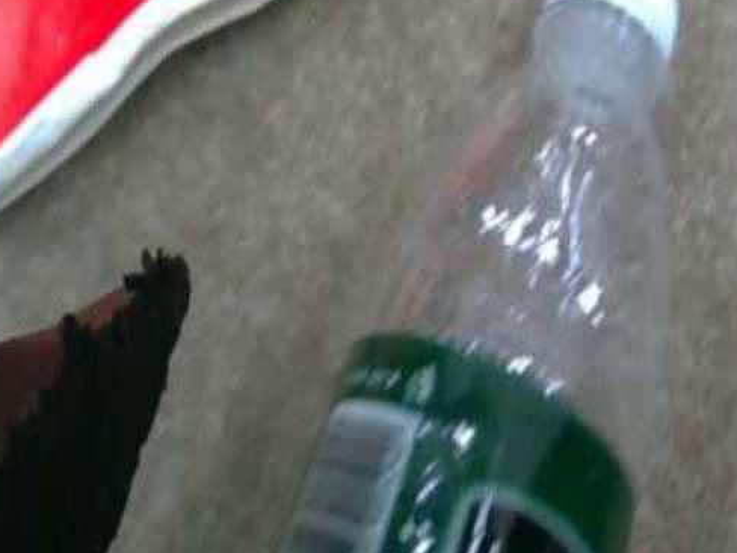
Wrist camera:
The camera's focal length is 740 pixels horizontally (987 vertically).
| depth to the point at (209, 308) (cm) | 17 |
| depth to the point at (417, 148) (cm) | 18 |
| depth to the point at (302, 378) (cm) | 17 |
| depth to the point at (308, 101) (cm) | 18 |
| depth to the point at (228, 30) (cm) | 19 |
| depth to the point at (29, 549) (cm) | 8 |
